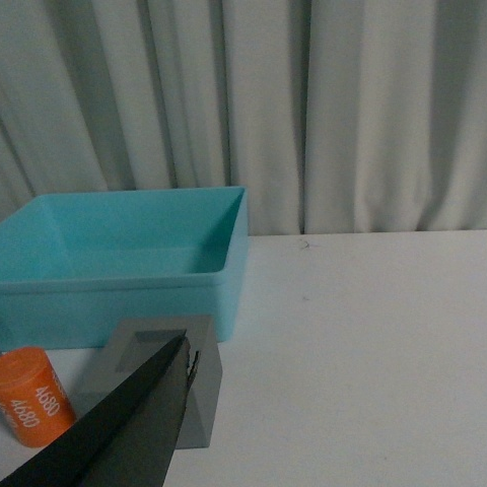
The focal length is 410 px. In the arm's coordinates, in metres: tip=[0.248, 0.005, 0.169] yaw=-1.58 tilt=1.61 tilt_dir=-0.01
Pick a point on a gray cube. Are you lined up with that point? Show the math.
Gray cube: pixel (137, 337)
Where the gripper would land if lowered straight down: below the image
Gap right in the image ≈ -0.168 m
Gap up in the image ≈ 0.214 m
Image right, in the arm's axes = (cos(yaw), sin(yaw)) = (cos(-1.58), sin(-1.58)) = (-0.009, -1.000)
Image up, in the arm's axes = (-sin(yaw), cos(yaw)) = (1.000, -0.009)
Move = gap right × image right + gap up × image up = -0.168 × (-0.009, -1.000) + 0.214 × (1.000, -0.009) = (0.216, 0.166) m
Goal = tip + move = (0.248, 0.005) + (0.216, 0.166) = (0.464, 0.171) m
Distance to move = √(0.216² + 0.166²) = 0.272 m
Lined up (within 0.02 m)? 0.272 ≥ 0.02, so no
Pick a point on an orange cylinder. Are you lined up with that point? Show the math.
Orange cylinder: pixel (20, 379)
Where the gripper would land if lowered straight down: below the image
Gap right in the image ≈ -0.244 m
Gap up in the image ≈ 0.161 m
Image right, in the arm's axes = (cos(yaw), sin(yaw)) = (cos(-1.58), sin(-1.58)) = (-0.009, -1.000)
Image up, in the arm's axes = (-sin(yaw), cos(yaw)) = (1.000, -0.009)
Move = gap right × image right + gap up × image up = -0.244 × (-0.009, -1.000) + 0.161 × (1.000, -0.009) = (0.163, 0.243) m
Goal = tip + move = (0.248, 0.005) + (0.163, 0.243) = (0.411, 0.248) m
Distance to move = √(0.163² + 0.243²) = 0.293 m
Lined up (within 0.02 m)? 0.293 ≥ 0.02, so no
